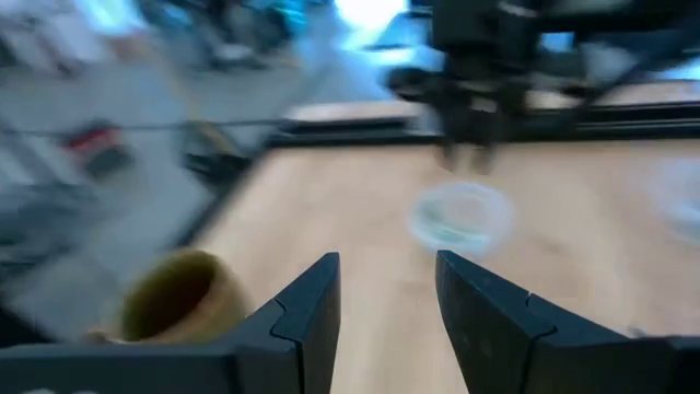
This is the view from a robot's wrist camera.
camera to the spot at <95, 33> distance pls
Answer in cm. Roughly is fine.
about 487 centimetres
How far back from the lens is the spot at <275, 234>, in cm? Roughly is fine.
about 51 centimetres
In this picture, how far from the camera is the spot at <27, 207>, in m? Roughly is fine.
about 2.49 metres
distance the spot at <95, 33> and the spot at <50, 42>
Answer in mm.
about 531 millimetres
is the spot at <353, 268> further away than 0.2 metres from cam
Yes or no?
yes
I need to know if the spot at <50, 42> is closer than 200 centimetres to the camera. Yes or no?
no
